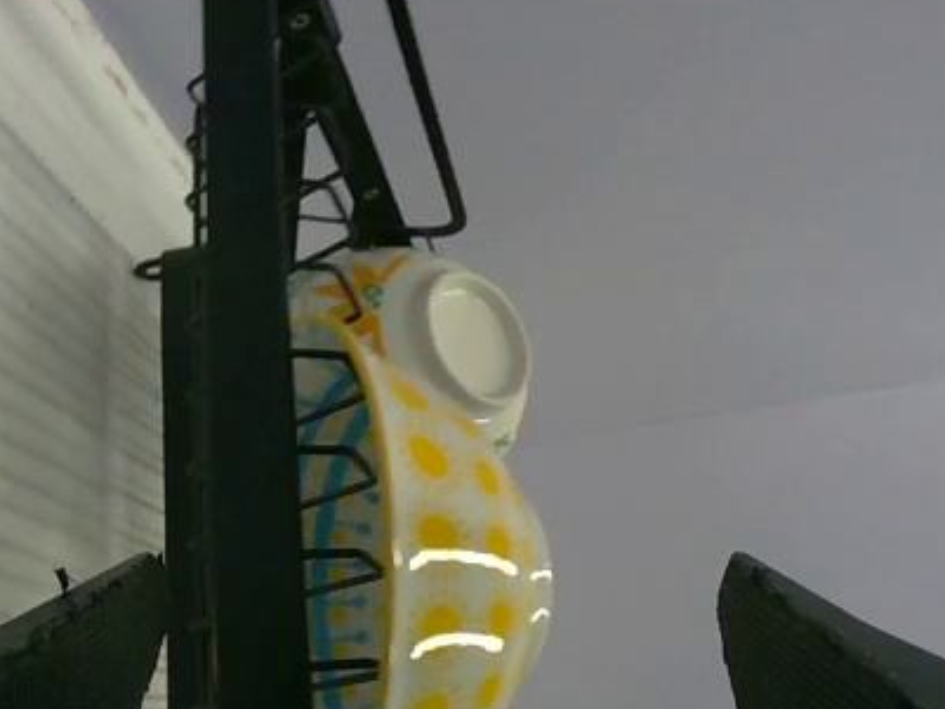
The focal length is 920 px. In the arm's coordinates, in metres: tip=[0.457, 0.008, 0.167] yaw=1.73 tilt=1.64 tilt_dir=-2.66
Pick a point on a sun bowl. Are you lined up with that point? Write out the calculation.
Sun bowl: at (441, 526)
Where the gripper would land, going straight down: left of the image
Error right in the image ≈ -0.003 m
Error up in the image ≈ 0.022 m
Image right, in the arm's axes = (cos(yaw), sin(yaw)) = (cos(1.73), sin(1.73)) = (-0.159, 0.987)
Image up, in the arm's axes = (-sin(yaw), cos(yaw)) = (-0.987, -0.159)
Move = error right × image right + error up × image up = -0.003 × (-0.159, 0.987) + 0.022 × (-0.987, -0.159) = (-0.021, -0.006) m
Target = tip + move = (0.457, 0.008) + (-0.021, -0.006) = (0.436, 0.002) m
Distance to move = √((-0.021)² + (-0.006)²) = 0.022 m
Lined up (within 0.02 m)? 0.022 ≥ 0.02, so no
